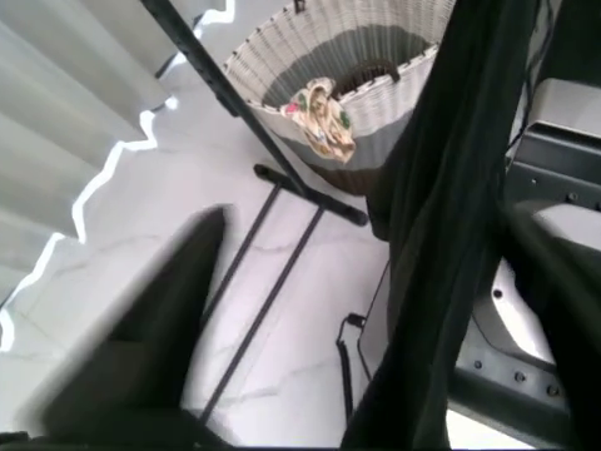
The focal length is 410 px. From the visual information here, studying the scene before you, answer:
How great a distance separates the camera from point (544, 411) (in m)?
0.300

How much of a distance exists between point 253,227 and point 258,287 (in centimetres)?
18.9

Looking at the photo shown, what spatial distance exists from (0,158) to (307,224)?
2.968 feet

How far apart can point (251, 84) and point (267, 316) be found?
61.9 cm

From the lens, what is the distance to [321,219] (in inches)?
47.43

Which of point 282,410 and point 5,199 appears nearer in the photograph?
point 282,410

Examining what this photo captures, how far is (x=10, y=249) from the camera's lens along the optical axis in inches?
53.72

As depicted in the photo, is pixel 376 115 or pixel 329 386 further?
pixel 329 386

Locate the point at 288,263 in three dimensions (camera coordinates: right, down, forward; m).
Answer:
(-0.030, 0.113, 1.190)

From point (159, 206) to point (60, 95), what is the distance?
1.424 ft

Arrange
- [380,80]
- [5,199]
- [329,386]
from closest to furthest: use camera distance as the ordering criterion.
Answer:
[380,80]
[329,386]
[5,199]

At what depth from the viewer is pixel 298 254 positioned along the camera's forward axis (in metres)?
1.189

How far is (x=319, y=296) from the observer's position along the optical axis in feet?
3.705

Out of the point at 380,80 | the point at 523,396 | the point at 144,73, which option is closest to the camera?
the point at 523,396

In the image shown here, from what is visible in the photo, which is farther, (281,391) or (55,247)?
(55,247)

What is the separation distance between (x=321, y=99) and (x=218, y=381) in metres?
0.820

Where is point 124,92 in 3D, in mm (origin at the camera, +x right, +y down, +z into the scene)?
(-594, -454, 1424)

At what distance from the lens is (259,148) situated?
4.488 ft

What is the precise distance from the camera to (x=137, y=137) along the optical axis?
1.499 meters

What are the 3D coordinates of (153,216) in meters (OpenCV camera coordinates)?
(-0.488, -0.030, 1.400)

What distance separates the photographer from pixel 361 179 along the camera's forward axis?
1.077 m

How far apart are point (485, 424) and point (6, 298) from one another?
5.243 feet

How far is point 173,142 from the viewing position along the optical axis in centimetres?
148.7
